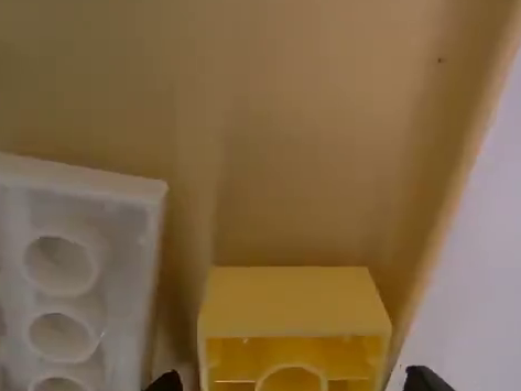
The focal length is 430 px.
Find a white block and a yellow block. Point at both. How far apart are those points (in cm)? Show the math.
White block: at (62, 299), depth ≈ 8.0 cm
Yellow block: at (295, 301), depth ≈ 7.6 cm
Offset in the image plane ≈ 4.4 cm
Depth offset = 8.0 − 7.6 = 0.4 cm
Total distance = √(offset in the image plane² + depth offset²) = √(4.4² + 0.4²) = 4.4 cm
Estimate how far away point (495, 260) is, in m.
0.099
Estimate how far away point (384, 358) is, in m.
0.074
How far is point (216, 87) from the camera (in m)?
0.074
